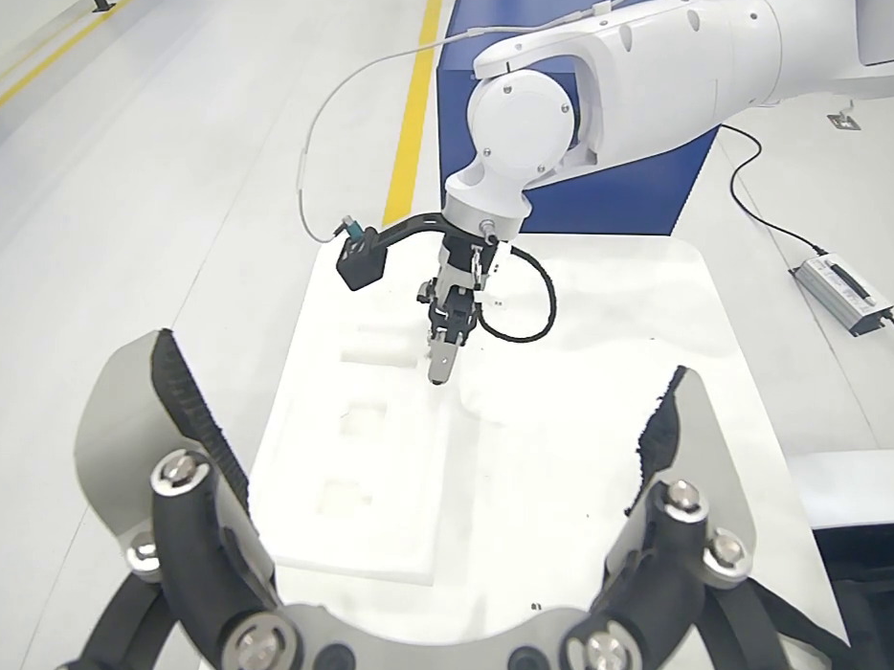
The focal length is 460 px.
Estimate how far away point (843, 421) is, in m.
1.157
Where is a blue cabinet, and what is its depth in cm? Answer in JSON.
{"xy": [628, 189], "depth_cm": 72.9}
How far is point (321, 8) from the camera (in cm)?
295.4
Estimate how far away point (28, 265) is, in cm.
162.4
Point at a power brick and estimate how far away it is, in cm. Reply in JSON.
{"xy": [844, 293], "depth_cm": 132.6}
